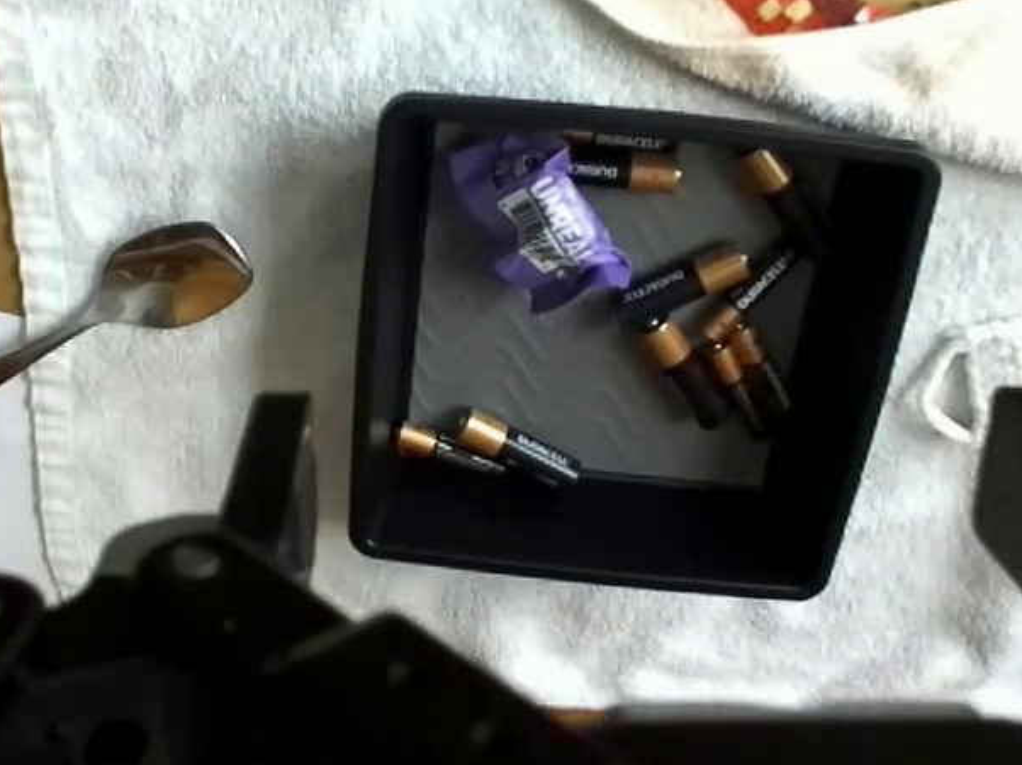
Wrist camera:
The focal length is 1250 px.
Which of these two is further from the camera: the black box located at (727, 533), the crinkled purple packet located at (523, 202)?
The black box.
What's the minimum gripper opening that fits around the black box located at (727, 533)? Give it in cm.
About 17.0 cm.
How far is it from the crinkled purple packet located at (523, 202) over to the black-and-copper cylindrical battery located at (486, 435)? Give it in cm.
About 10.3 cm.
